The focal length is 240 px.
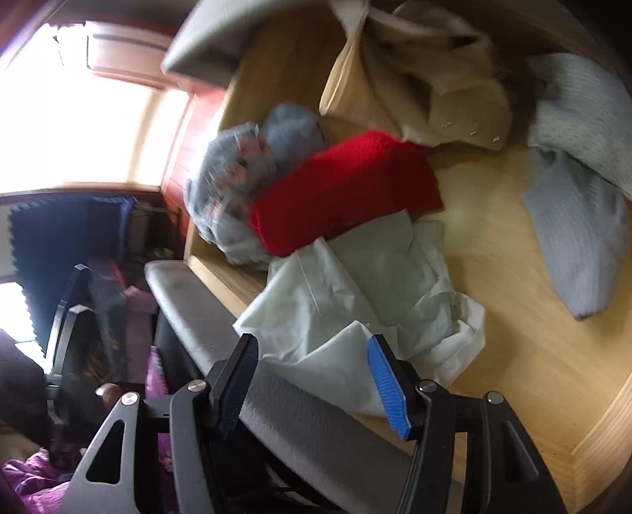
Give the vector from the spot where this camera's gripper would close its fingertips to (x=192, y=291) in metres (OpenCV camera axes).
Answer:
(-0.092, -0.022, 0.040)

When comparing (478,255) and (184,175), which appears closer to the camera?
(478,255)

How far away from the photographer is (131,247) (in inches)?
47.29

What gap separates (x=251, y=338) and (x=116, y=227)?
148.8 cm

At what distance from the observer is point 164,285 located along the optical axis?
167mm

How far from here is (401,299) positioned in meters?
0.131

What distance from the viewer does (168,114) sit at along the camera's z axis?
1457 mm

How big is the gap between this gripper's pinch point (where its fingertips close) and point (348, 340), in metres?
0.031

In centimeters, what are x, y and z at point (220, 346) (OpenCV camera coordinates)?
(-5.3, 4.2, 12.9)

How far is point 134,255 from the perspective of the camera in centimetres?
123.2

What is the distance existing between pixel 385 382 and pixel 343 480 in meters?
0.045

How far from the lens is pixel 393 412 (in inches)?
2.76

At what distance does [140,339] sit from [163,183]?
1068mm

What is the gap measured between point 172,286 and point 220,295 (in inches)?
1.67

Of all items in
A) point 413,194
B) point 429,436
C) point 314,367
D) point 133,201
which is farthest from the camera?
point 133,201

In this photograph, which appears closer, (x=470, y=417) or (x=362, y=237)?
(x=470, y=417)

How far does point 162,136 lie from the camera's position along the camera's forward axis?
58.58 inches

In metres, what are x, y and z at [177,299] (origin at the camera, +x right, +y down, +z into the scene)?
(-0.097, 0.019, 0.156)

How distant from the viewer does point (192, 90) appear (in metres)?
1.071

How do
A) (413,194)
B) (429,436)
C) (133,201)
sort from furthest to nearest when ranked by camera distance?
(133,201)
(413,194)
(429,436)

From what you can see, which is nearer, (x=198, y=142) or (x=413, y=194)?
(x=413, y=194)

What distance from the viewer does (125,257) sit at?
109.3 cm

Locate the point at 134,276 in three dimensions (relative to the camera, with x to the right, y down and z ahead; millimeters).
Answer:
(-1003, 22, 1110)

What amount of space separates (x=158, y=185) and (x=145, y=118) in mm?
1127

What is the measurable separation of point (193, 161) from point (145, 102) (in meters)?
1.702

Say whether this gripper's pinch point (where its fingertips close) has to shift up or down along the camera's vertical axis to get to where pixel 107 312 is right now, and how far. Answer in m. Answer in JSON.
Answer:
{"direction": "down", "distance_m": 0.167}

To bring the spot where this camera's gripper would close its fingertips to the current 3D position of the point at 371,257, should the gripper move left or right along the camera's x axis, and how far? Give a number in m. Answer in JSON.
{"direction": "right", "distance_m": 0.033}
